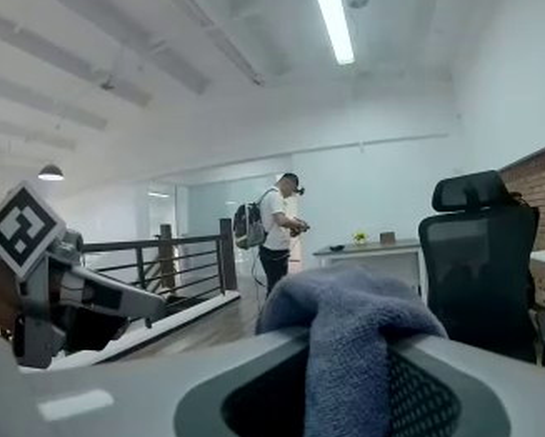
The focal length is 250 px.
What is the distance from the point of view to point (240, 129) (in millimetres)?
4029

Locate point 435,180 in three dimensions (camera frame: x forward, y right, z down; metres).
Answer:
(2.763, 2.083, -0.484)

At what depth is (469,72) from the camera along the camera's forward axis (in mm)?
2022

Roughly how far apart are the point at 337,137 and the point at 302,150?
0.544 meters

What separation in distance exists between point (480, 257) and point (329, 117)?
307.2 cm

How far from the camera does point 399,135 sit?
9.776 ft

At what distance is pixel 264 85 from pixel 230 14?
1463 millimetres

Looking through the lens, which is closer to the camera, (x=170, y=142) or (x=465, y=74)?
(x=465, y=74)

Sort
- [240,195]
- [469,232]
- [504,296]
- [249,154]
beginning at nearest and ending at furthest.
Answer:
[504,296], [469,232], [249,154], [240,195]

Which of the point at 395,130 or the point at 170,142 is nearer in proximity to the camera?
the point at 395,130

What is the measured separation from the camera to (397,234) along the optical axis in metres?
2.986

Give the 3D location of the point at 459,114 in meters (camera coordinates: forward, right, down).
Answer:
(2.584, 2.430, -1.429)

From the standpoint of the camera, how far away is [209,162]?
428.7 cm

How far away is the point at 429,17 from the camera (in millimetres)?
1850

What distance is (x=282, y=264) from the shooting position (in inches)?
94.56

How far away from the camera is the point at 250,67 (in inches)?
137.43

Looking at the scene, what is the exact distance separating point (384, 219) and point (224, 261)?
2588 mm

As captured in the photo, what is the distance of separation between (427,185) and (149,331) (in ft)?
12.193

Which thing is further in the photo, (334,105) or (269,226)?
(334,105)

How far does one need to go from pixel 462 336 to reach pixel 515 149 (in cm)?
176.8

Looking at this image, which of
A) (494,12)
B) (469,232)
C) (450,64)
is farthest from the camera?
(450,64)

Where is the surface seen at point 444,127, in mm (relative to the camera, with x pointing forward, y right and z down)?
(2703, 2236, -1238)

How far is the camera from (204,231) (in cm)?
494.6
